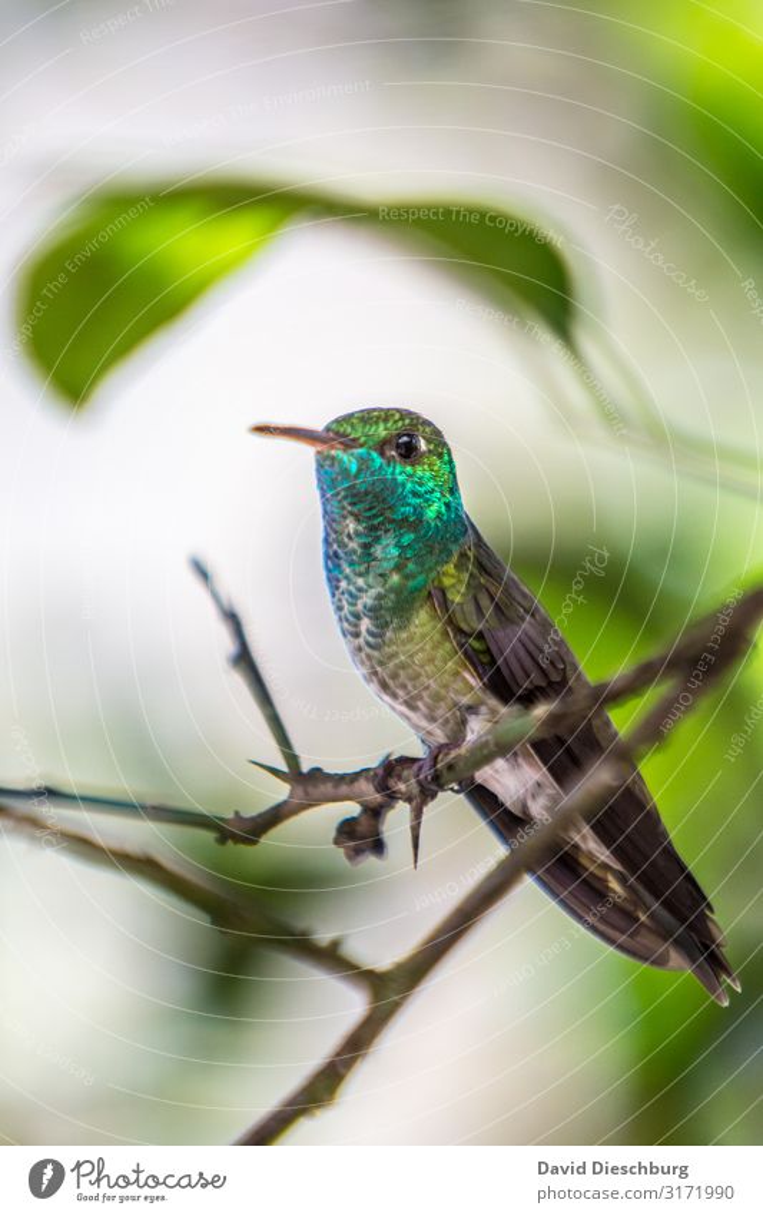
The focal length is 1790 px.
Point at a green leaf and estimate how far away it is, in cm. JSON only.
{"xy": [222, 234], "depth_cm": 21.7}
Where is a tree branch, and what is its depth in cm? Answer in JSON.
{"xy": [494, 888], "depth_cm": 20.3}
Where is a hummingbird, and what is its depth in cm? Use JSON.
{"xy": [493, 666], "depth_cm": 22.9}
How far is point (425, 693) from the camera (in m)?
0.23
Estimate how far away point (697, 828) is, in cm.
21.9
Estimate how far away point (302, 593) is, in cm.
23.6
